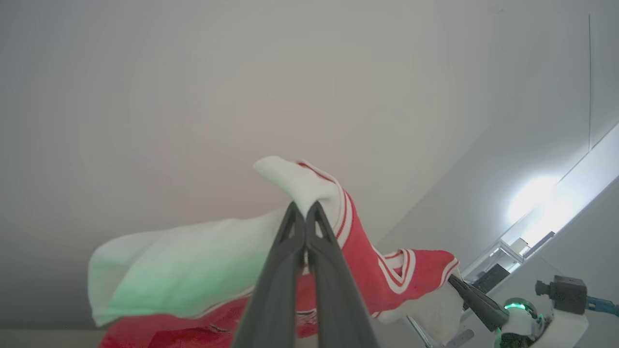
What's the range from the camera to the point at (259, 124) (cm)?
Around 36.3 centimetres
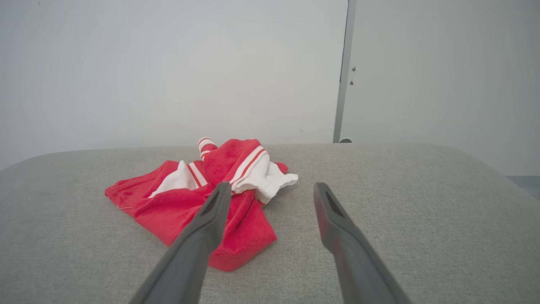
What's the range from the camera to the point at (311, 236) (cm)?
Around 23.6 centimetres
